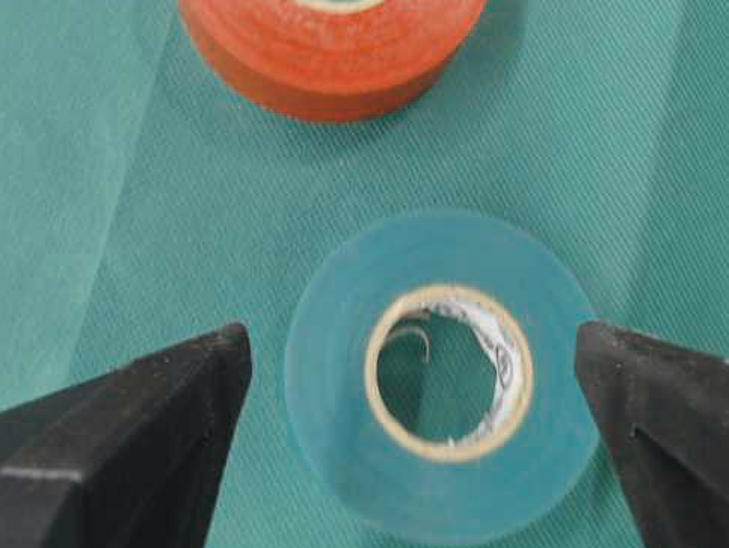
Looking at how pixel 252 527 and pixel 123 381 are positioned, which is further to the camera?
pixel 252 527

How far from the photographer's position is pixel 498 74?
0.246 m

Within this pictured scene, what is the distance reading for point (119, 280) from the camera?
0.221 metres

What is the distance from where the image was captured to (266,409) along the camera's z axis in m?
0.220

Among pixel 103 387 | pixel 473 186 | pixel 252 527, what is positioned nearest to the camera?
pixel 103 387

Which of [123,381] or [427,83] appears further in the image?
[427,83]

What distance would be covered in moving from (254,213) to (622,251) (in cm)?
9.0

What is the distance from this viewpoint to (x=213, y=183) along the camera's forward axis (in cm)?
22.9

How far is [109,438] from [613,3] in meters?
0.199

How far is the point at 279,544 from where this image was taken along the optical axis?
0.704 feet

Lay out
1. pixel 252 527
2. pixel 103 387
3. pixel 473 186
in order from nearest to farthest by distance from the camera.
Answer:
1. pixel 103 387
2. pixel 252 527
3. pixel 473 186

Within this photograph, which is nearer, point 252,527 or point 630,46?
point 252,527

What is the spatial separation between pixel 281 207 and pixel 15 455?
14.2 cm

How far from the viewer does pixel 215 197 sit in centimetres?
22.9

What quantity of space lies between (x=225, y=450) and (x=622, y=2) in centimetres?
17.0

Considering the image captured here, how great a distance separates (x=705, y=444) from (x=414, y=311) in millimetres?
124

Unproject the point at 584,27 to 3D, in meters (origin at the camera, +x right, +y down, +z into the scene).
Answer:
(0.056, -0.062, 0.252)

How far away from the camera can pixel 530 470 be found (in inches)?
8.21

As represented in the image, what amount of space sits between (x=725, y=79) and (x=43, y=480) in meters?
0.217

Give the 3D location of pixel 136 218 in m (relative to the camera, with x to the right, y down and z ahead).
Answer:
(-0.052, -0.013, 0.225)

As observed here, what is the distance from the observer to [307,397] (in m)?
0.204

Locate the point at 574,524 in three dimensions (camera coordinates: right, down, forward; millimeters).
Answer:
(49, 58, 225)

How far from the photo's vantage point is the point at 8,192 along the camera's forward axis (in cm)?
22.1
